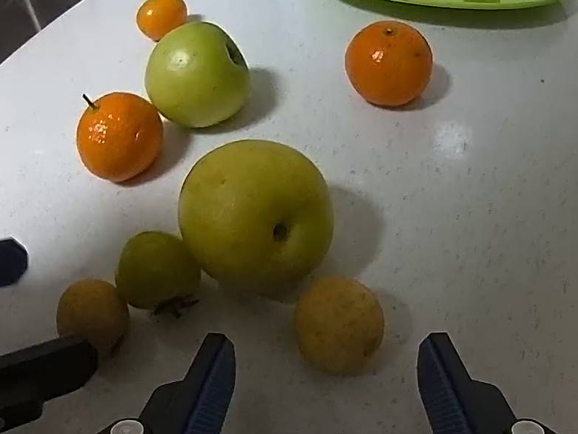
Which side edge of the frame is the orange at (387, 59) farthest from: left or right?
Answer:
left
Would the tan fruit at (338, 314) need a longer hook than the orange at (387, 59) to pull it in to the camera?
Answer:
no
